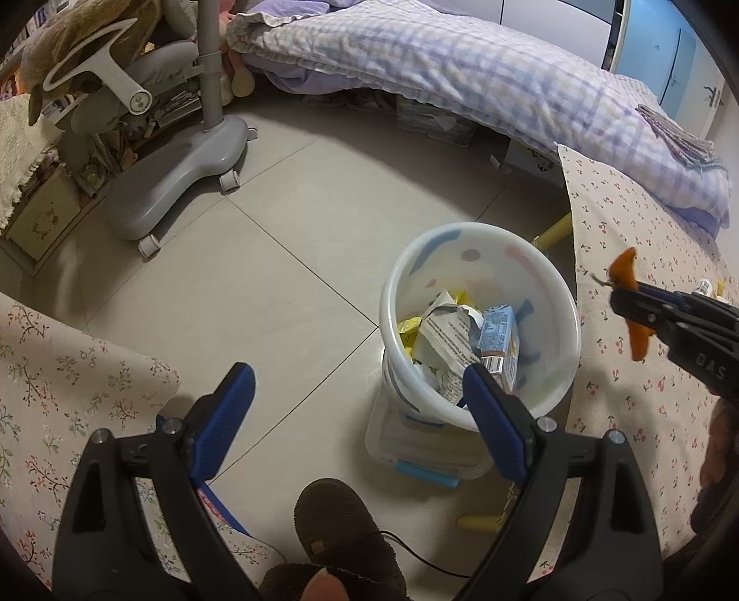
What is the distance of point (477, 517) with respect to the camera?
1.051 feet

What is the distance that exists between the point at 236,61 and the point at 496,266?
4.307 feet

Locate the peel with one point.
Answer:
(639, 339)

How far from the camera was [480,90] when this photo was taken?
0.45 meters

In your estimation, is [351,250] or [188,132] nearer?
[351,250]

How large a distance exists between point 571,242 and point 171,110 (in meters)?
1.64

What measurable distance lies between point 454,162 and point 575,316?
0.73m

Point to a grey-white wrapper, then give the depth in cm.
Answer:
[446,335], 24.4 cm

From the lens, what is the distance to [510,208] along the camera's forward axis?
0.69 meters

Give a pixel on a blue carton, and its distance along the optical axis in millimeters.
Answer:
[497, 337], 238 millimeters

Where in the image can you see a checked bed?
(462, 73)

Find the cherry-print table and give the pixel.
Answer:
(647, 240)

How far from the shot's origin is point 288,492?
384 millimetres

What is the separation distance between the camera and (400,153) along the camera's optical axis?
810 mm

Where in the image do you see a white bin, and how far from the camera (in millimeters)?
(481, 258), 280 millimeters

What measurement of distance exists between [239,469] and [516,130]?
856 mm

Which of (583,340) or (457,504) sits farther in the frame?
(457,504)

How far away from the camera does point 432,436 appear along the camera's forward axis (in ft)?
1.06

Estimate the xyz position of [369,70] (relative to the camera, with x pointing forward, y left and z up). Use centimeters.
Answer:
(59.5, -3.0, 58.9)

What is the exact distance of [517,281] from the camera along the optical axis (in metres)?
0.27

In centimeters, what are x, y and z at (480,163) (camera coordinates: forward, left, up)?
(78.9, -39.1, 40.8)

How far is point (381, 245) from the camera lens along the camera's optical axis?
632mm

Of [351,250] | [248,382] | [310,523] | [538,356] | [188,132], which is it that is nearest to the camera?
[248,382]
